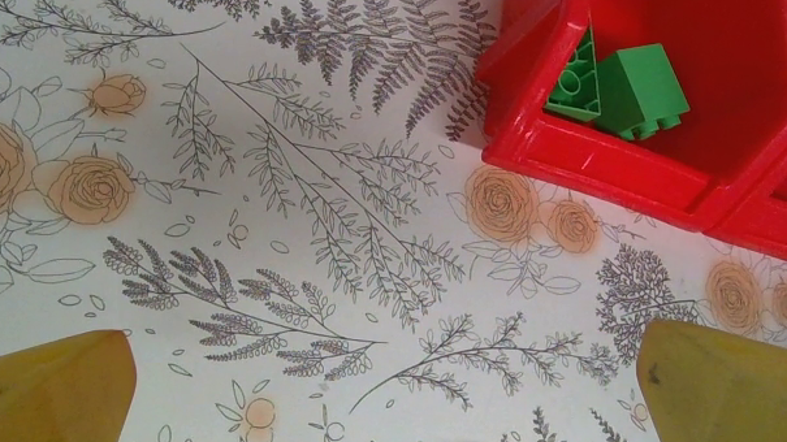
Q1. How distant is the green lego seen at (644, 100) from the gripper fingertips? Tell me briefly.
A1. 8.3in from the fingertips.

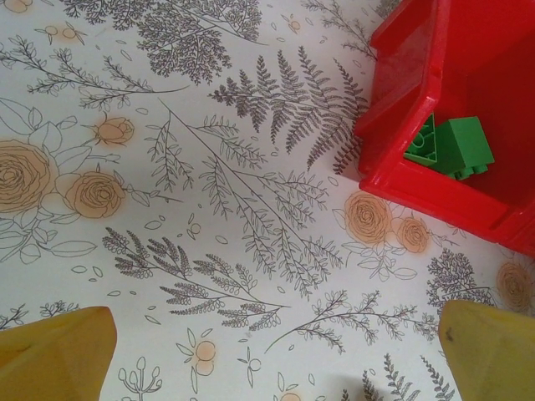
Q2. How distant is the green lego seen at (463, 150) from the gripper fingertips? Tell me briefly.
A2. 8.4in from the fingertips.

